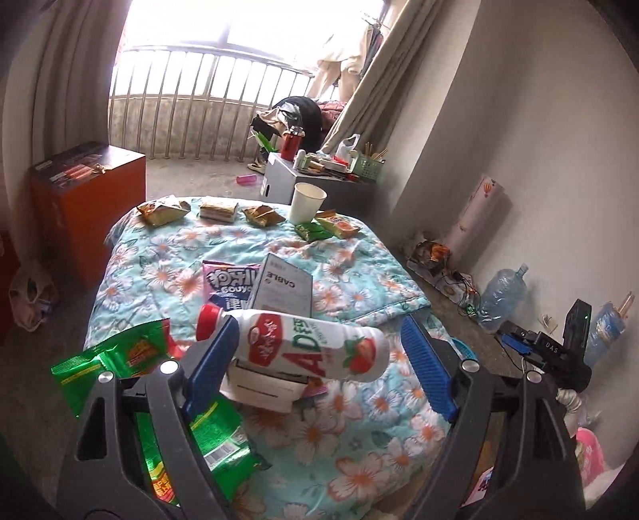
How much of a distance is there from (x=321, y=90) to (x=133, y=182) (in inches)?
73.38

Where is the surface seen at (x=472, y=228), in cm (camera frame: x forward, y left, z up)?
(143.0, -101.7, 17.7)

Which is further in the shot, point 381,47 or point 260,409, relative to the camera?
point 381,47

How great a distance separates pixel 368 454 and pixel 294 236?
42.2 cm

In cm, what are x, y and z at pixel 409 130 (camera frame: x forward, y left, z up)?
(132.3, -54.5, 77.0)

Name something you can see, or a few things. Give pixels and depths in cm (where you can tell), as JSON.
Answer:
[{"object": "white box", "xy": [262, 390], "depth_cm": 23.0}, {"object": "upright paper cup", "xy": [306, 202], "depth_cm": 51.0}, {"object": "carton marked CABLE", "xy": [286, 288]}]

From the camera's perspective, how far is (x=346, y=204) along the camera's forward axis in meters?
1.405

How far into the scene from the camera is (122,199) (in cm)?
71.8

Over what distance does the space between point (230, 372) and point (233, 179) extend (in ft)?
6.143

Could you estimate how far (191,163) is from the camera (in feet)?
6.108

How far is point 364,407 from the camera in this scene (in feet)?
0.880

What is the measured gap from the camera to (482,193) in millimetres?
1315

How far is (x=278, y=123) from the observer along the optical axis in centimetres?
157.4

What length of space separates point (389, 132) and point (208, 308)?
1.599 m

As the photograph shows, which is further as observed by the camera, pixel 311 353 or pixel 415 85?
pixel 415 85

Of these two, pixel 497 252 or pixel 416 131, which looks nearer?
pixel 416 131

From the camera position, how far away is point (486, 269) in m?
1.524

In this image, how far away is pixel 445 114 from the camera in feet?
3.766
